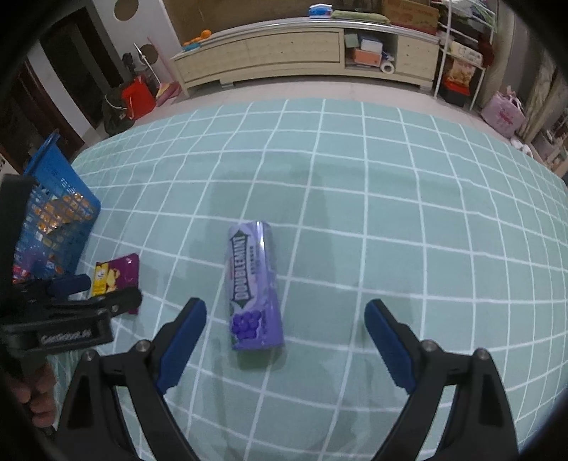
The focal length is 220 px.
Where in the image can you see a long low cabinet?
[284, 53]

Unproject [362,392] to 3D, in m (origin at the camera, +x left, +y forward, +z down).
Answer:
(-0.048, 0.104, 0.093)

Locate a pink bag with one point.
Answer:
(502, 115)

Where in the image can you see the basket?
(53,213)

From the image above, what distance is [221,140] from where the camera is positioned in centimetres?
22.0

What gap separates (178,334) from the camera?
7.8 cm

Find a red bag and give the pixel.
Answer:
(137, 96)

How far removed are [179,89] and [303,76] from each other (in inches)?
44.12

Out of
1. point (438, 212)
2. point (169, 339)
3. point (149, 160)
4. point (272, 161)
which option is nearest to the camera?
point (169, 339)

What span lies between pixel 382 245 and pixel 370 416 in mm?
118

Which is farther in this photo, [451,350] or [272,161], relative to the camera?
[272,161]

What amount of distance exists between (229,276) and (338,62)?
139.5 centimetres

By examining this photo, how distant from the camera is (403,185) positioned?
0.161 metres

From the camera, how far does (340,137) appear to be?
195 millimetres

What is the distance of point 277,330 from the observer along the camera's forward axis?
118 millimetres

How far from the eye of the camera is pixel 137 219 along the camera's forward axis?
193mm

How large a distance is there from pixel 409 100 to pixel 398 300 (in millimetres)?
1298

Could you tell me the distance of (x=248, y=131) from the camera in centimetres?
21.9

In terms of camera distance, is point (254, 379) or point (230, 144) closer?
point (254, 379)

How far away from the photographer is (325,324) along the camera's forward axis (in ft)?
0.417

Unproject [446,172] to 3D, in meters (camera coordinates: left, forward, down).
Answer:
(-0.156, 0.160, -0.066)

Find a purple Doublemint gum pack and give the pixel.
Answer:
[254, 284]
